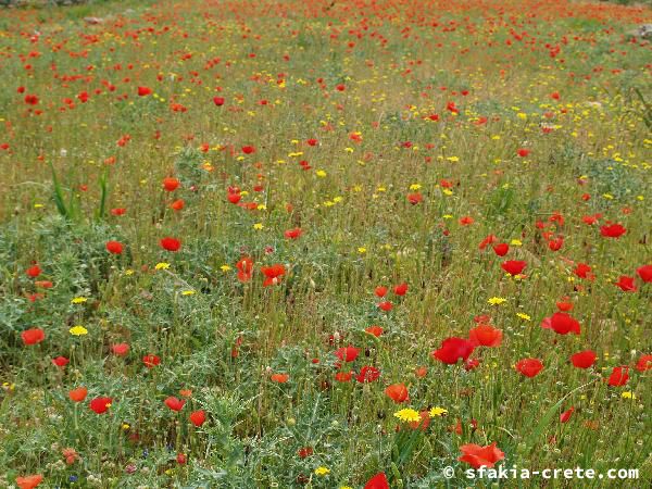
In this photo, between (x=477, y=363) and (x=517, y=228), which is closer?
(x=477, y=363)

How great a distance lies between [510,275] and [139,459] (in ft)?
7.39

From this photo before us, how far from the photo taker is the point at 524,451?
2.03 m

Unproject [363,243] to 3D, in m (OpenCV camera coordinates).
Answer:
(0.26, 0.00, 3.96)

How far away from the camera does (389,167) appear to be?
16.8ft

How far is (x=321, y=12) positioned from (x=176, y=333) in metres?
13.5

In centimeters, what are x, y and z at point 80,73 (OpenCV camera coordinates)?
(-368, -257, 868)

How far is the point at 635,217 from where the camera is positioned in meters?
4.61

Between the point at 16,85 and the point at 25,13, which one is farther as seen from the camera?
the point at 25,13

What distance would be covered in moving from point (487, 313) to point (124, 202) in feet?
9.31

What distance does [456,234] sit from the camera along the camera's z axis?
415cm

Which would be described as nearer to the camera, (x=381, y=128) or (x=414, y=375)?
(x=414, y=375)

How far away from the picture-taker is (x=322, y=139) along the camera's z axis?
575cm

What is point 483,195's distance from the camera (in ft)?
15.5

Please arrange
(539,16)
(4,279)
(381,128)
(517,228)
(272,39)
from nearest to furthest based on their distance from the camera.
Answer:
1. (4,279)
2. (517,228)
3. (381,128)
4. (272,39)
5. (539,16)

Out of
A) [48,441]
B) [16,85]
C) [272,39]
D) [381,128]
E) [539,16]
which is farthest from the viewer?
[539,16]

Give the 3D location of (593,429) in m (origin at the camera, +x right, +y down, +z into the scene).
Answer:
(1.10, 0.76, 2.37)

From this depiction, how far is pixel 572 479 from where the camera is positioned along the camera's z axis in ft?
7.00

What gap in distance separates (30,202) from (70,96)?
3478mm

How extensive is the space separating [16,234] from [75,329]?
152cm

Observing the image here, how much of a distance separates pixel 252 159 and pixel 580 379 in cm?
363

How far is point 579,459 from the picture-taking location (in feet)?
7.20

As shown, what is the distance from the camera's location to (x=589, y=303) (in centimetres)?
338
